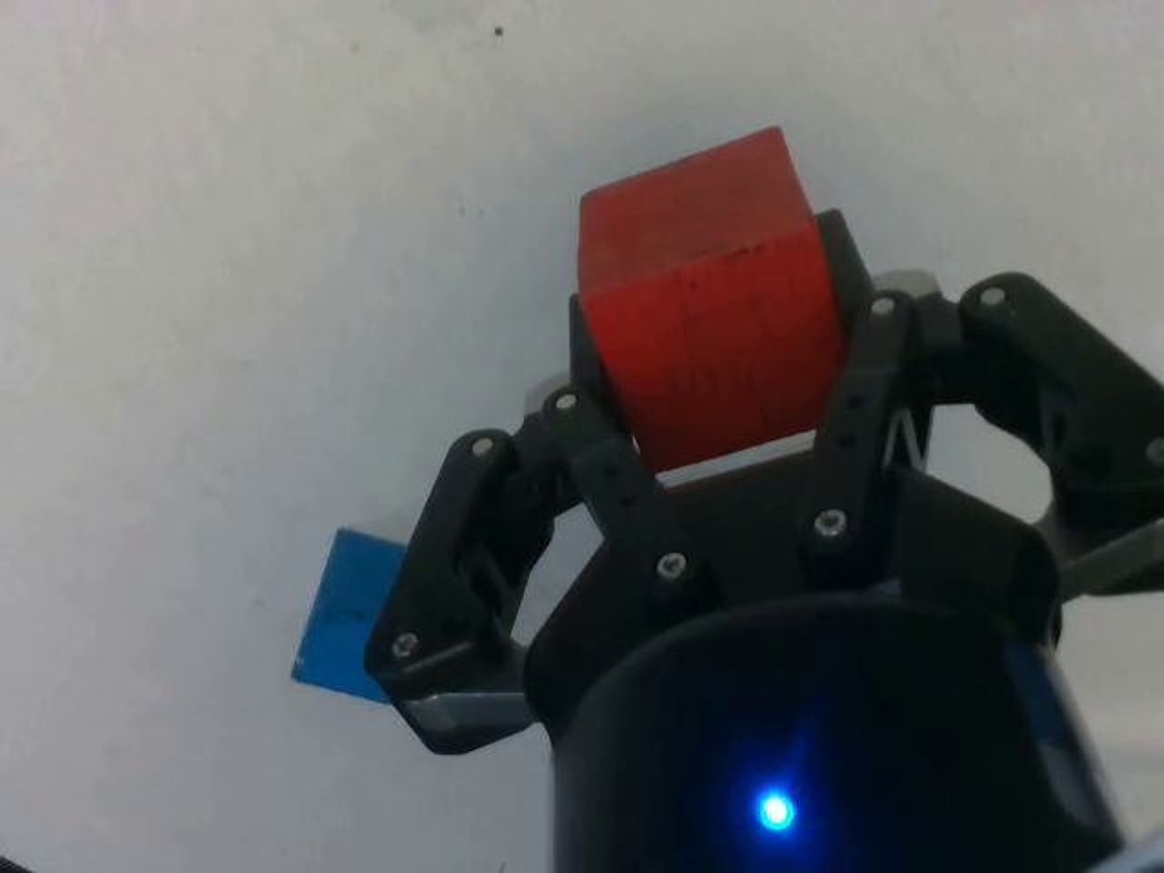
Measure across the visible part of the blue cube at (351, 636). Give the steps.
Physical size ≈ 6.9 cm
Edges: (337, 692), (376, 537)
Size in pixels = √((376 − 337)² + (692 − 537)²) = 160 px
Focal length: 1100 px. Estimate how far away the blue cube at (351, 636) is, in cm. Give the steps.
Depth = focal length × physical size / size in pixels = 1100 × 6.9 / 160 = 47.4 cm
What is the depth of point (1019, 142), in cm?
37.8
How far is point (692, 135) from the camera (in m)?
0.38
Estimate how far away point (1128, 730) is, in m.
0.57
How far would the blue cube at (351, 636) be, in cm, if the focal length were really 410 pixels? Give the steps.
Depth = focal length × physical size / size in pixels = 410 × 6.9 / 160 = 17.7 cm
